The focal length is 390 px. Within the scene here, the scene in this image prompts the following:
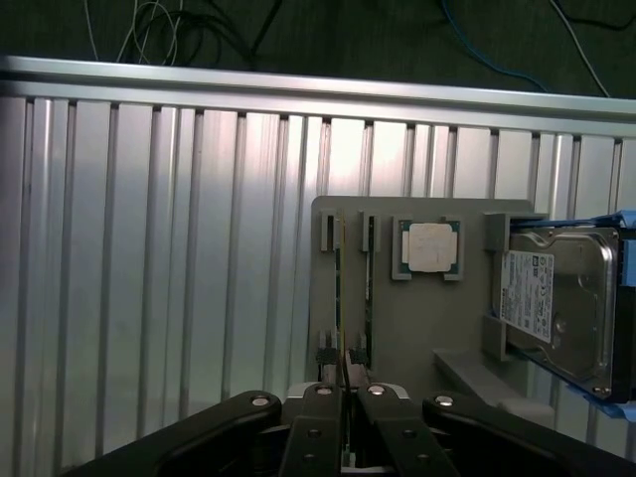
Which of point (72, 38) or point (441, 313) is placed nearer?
point (441, 313)

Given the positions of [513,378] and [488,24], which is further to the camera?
[488,24]

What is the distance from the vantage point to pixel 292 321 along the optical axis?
0.368 meters

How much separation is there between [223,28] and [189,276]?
1.080 metres

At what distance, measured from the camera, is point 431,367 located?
0.362 meters

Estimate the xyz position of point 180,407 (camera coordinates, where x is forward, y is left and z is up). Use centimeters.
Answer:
(36.9, 13.0, -15.6)

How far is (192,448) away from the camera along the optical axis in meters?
0.083

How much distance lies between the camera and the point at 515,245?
315 millimetres

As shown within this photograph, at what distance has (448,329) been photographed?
36.0 centimetres

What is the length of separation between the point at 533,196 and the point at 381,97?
0.561 ft

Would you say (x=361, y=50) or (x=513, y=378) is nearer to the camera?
(x=513, y=378)

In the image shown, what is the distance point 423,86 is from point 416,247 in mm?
151

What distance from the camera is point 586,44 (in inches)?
47.65

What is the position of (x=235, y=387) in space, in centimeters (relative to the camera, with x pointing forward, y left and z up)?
(36.9, 7.7, -13.6)

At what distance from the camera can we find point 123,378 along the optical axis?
1.207 ft

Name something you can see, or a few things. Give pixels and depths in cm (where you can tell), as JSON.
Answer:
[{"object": "ram", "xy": [337, 289]}, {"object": "grey tray", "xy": [457, 317], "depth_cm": 36.0}]

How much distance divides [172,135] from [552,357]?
1.175 ft

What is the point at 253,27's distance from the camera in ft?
3.879
